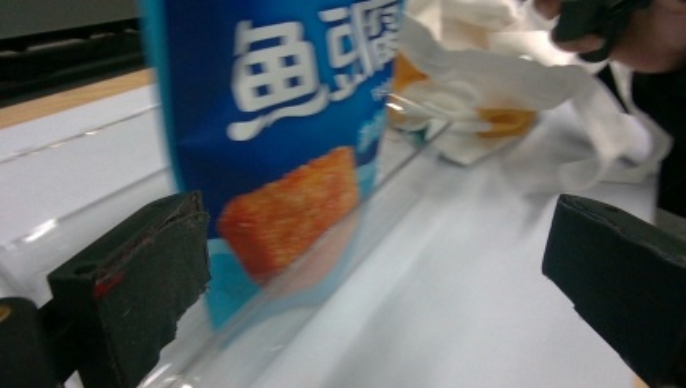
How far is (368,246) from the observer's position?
264 millimetres

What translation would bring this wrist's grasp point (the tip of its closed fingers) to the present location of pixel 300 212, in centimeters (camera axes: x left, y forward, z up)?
(3.0, 5.0, -0.1)

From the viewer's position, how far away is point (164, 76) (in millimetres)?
108

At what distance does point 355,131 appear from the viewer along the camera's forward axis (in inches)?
6.86

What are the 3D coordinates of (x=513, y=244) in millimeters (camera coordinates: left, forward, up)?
(-139, 285, -41)

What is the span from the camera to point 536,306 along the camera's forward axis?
9.63 inches

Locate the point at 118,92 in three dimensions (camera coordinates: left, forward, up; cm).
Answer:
(26.8, 41.7, 12.1)

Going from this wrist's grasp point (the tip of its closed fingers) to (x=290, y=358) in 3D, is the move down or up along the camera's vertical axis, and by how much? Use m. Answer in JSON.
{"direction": "down", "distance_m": 0.085}

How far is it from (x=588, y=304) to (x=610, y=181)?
0.370m

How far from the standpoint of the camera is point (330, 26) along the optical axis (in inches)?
5.55

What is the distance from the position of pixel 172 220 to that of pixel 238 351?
15.1 centimetres

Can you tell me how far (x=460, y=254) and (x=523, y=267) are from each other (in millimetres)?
50

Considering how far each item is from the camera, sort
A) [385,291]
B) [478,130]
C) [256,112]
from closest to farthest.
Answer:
[256,112], [385,291], [478,130]

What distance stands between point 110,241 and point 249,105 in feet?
0.252

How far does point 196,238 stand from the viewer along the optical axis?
0.265ft

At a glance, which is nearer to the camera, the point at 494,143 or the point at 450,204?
the point at 450,204

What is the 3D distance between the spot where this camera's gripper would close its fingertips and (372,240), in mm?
159

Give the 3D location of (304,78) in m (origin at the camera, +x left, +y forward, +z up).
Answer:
(0.015, 0.139, 0.046)

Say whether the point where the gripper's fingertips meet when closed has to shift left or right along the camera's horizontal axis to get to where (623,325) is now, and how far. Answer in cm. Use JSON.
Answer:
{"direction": "right", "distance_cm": 4.4}

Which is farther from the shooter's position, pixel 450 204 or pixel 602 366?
pixel 450 204

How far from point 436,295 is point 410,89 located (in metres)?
0.200

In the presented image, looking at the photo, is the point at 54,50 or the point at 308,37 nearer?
the point at 308,37

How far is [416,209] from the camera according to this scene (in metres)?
0.301

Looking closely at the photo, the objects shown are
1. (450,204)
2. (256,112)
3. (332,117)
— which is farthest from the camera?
(450,204)

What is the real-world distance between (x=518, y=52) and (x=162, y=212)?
500 millimetres

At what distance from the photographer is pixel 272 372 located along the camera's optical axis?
0.191 m

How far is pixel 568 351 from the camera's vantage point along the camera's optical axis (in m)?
0.222
